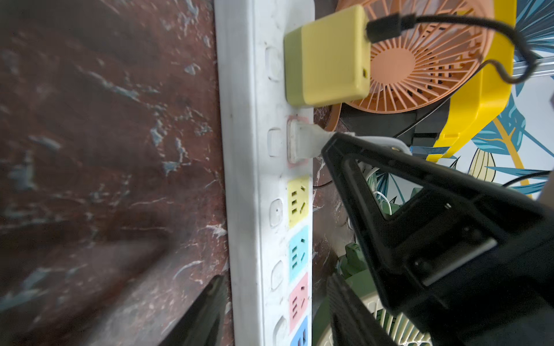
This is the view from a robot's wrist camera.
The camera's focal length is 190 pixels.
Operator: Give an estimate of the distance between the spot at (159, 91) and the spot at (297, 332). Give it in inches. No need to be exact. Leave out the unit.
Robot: 8
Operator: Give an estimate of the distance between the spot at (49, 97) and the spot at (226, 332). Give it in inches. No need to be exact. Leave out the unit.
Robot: 6
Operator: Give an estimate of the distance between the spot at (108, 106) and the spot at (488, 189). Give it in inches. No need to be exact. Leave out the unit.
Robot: 6
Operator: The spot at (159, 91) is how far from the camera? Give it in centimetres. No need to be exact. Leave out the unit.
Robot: 9
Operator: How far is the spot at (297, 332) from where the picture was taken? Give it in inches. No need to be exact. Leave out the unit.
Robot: 7
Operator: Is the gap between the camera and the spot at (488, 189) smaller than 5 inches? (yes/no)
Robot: Yes.
